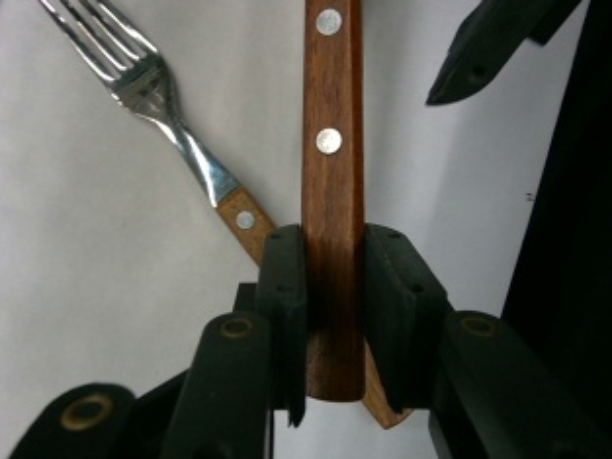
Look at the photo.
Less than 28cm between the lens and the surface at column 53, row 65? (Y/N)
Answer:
Y
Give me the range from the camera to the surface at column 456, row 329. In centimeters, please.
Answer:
6cm
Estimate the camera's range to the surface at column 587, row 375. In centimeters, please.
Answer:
17cm
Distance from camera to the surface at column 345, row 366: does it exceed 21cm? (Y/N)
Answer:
N
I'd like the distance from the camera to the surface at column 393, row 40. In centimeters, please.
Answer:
16cm
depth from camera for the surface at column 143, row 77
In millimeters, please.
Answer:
158mm
